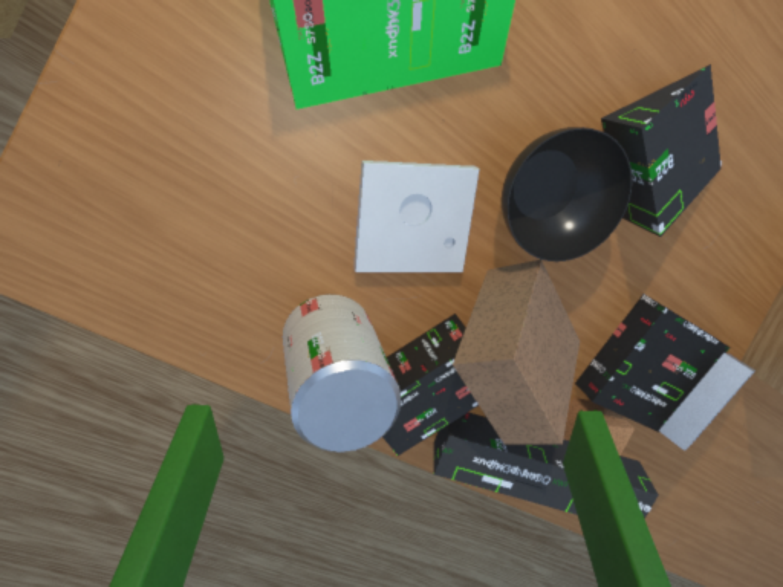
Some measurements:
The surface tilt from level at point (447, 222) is 0 degrees.
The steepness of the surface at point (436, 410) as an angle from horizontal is 0 degrees.
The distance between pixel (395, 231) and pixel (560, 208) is 145 millimeters.
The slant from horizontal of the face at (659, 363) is 0 degrees.
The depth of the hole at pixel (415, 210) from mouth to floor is 5 millimeters.
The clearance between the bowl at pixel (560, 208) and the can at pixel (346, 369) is 129 millimeters.
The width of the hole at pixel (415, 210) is 26 millimeters.
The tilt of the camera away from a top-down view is 28 degrees.
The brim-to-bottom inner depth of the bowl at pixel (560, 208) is 39 millimeters.
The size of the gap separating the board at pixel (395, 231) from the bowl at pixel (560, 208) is 20 millimeters.
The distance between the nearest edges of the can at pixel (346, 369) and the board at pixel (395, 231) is 24 millimeters.
